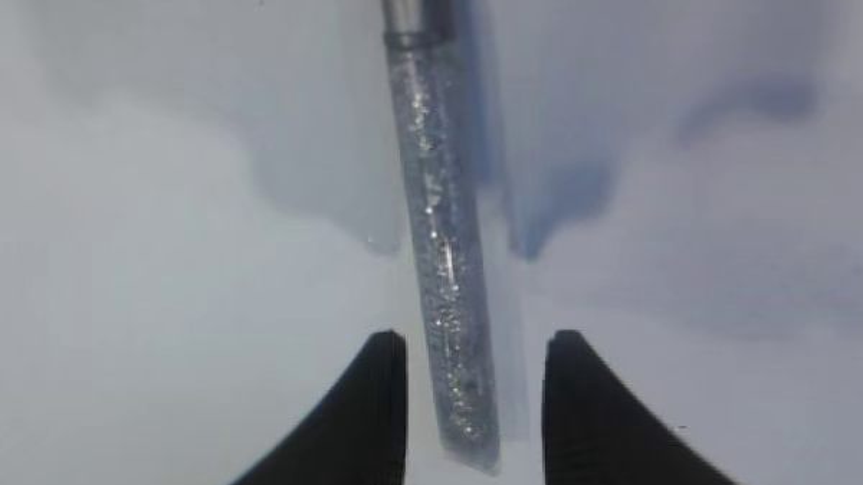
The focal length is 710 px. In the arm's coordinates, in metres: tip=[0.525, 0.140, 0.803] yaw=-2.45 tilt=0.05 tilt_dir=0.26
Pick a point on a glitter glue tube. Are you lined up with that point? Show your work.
Glitter glue tube: at (439, 246)
Spot straight below the gripper: (478, 301)
Error right in the picture ≈ -0.008 m
Error up in the picture ≈ 0.013 m
Picture right, in the arm's axes = (cos(yaw), sin(yaw)) = (cos(-2.45), sin(-2.45)) = (-0.770, -0.638)
Picture up, in the arm's axes = (-sin(yaw), cos(yaw)) = (0.638, -0.770)
Move = error right × picture right + error up × picture up = -0.008 × (-0.770, -0.638) + 0.013 × (0.638, -0.770) = (0.014, -0.005) m
Target = tip + move = (0.525, 0.140) + (0.014, -0.005) = (0.539, 0.135) m
Distance to move = √(0.014² + (-0.005)²) = 0.015 m
Lined up (within 0.02 m)? 0.015 < 0.02, so yes
